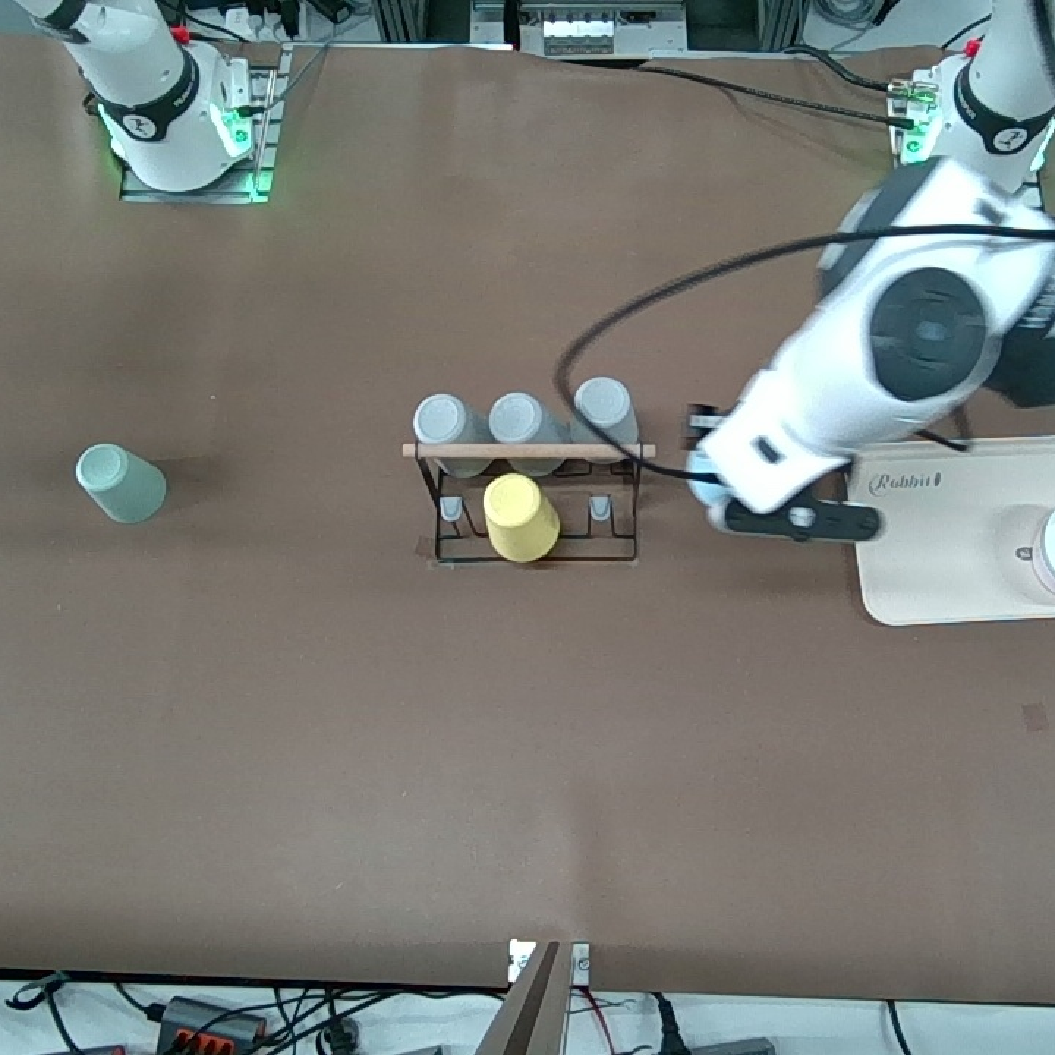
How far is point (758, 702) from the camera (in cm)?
105.4
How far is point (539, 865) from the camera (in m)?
1.00
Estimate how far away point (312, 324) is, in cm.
120.9
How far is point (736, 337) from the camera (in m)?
1.20
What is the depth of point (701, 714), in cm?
105.2
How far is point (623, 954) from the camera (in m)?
0.96
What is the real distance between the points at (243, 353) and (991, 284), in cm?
92.0
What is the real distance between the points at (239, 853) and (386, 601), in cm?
30.5
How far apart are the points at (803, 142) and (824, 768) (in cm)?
82.7
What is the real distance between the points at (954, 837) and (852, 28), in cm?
195.0
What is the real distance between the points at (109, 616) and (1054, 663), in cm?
106.7
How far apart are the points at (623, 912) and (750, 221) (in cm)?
86.2
